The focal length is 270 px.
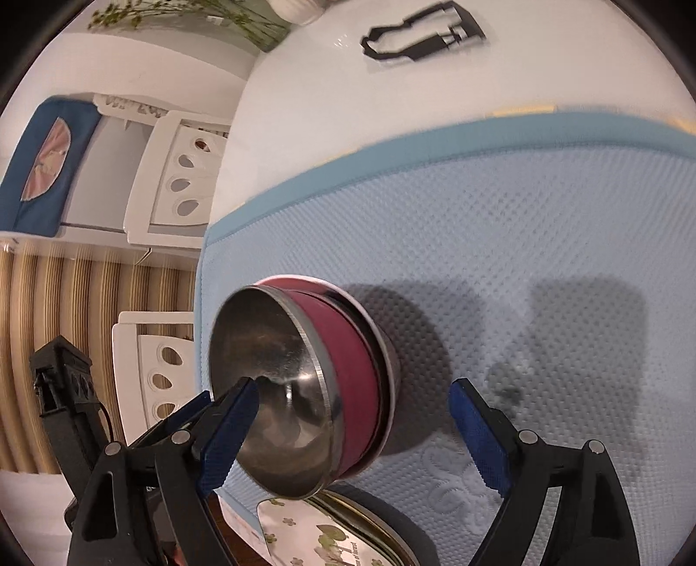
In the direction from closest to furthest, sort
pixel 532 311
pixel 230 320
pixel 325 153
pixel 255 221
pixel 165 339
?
pixel 532 311 < pixel 230 320 < pixel 325 153 < pixel 255 221 < pixel 165 339

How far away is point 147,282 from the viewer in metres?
1.160

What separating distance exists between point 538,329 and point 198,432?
170 millimetres

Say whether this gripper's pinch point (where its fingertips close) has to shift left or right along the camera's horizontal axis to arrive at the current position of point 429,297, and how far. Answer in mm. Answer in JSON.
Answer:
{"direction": "right", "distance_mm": 51}

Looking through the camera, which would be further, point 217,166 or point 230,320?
point 217,166

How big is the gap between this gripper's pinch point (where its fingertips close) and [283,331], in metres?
0.054

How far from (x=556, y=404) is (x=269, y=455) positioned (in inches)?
6.98

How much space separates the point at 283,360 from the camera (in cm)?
16.1

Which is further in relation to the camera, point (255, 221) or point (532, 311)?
point (255, 221)

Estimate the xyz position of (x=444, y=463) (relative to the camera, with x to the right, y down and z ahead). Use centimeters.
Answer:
(6.6, 10.8, 15.6)

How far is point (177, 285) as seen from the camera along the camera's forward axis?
131.2 centimetres

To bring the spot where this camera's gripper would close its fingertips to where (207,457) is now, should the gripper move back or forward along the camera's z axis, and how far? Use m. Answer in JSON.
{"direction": "back", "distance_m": 0.066}

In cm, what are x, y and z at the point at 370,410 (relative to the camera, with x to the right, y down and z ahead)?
(1.0, 4.9, 12.3)

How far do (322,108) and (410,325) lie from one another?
10.86 inches

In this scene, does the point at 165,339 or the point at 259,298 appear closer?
the point at 259,298

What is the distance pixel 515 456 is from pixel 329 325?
0.094 metres

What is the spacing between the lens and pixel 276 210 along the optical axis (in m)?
0.272

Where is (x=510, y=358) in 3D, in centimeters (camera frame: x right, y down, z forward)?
(9.5, 3.0, 13.7)

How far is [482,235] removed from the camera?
5.83 inches

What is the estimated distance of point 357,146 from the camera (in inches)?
8.72

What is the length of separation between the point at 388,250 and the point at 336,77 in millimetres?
265

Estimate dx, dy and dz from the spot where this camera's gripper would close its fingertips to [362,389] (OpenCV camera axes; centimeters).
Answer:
(0.5, 0.1, -1.0)

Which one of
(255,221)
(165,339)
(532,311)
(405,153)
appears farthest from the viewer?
(165,339)

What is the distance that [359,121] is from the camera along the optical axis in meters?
0.222

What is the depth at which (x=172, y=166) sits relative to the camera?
42.3 centimetres

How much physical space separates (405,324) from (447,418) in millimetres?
71

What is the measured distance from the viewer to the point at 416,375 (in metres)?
0.175
